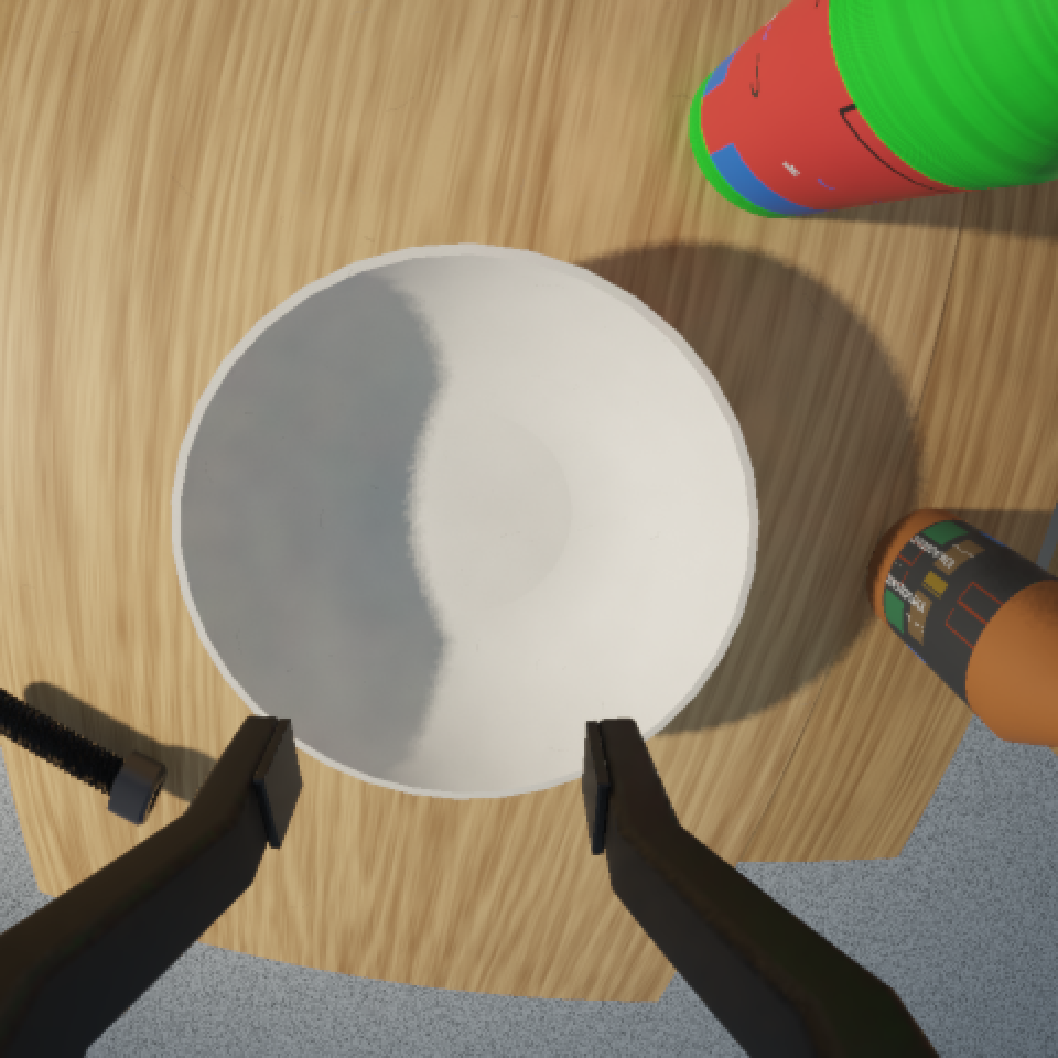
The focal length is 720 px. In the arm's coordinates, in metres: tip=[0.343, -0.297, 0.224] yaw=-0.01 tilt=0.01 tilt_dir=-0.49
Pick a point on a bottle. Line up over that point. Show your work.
Bottle: pixel (929, 95)
Going straight down, the gripper lands at: (466, 490)
Gap right in the image ≈ 0.083 m
Gap up in the image ≈ 0.107 m
Image right, in the arm's axes = (cos(yaw), sin(yaw)) = (cos(-0.01), sin(-0.01)) = (1.000, -0.010)
Image up, in the arm's axes = (-sin(yaw), cos(yaw)) = (0.010, 1.000)
Move = gap right · image right + gap up · image up = 0.083 · (1.000, -0.010) + 0.107 · (0.010, 1.000) = (0.084, 0.106) m
Goal = tip + move = (0.343, -0.297) + (0.084, 0.106) = (0.427, -0.191) m
Distance to move = √(0.084² + 0.106²) = 0.135 m
Lined up already (within 0.02 m)? 0.135 ≥ 0.02, so no
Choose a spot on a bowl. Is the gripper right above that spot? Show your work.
Bowl: pixel (463, 519)
Going straight down, the gripper lands at: (466, 490)
Gap right in the image ≈ -0.001 m
Gap up in the image ≈ -0.010 m
Image right, in the arm's axes = (cos(yaw), sin(yaw)) = (cos(-0.01), sin(-0.01)) = (1.000, -0.010)
Image up, in the arm's axes = (-sin(yaw), cos(yaw)) = (0.010, 1.000)
Move = gap right · image right + gap up · image up = -0.001 · (1.000, -0.010) + (-0.010) · (0.010, 1.000) = (-0.001, -0.010) m
Goal = tip + move = (0.343, -0.297) + (-0.001, -0.010) = (0.342, -0.307) m
Distance to move = √((-0.001)² + (-0.010)²) = 0.010 m
Lined up (within 0.02 m)? 0.010 < 0.02, so yes
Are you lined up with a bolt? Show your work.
Bolt: pixel (80, 757)
Going straight down, the gripper lands at: (466, 490)
Gap right in the image ≈ -0.171 m
Gap up in the image ≈ -0.110 m
Image right, in the arm's axes = (cos(yaw), sin(yaw)) = (cos(-0.01), sin(-0.01)) = (1.000, -0.010)
Image up, in the arm's axes = (-sin(yaw), cos(yaw)) = (0.010, 1.000)
Move = gap right · image right + gap up · image up = -0.171 · (1.000, -0.010) + (-0.110) · (0.010, 1.000) = (-0.172, -0.108) m
Goal = tip + move = (0.343, -0.297) + (-0.172, -0.108) = (0.171, -0.405) m
Distance to move = √((-0.172)² + (-0.108)²) = 0.203 m
Lined up (within 0.02 m)? 0.203 ≥ 0.02, so no
